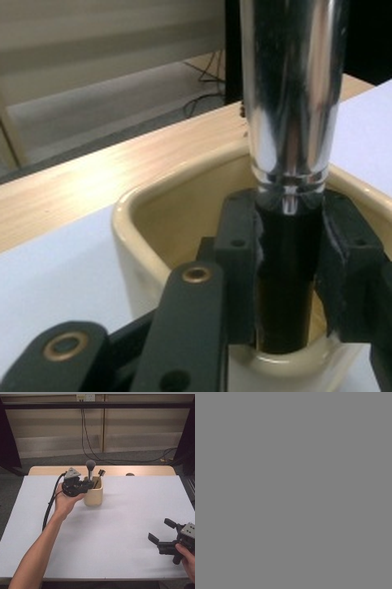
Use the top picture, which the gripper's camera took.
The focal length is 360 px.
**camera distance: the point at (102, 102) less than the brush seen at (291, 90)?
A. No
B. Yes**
A

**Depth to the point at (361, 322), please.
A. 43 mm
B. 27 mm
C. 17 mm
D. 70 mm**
D

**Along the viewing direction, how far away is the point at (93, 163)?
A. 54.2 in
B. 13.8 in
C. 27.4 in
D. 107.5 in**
B

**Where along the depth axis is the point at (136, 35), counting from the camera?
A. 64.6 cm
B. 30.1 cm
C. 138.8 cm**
C

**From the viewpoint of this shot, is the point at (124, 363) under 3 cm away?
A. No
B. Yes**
A

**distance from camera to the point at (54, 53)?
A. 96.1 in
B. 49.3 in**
B

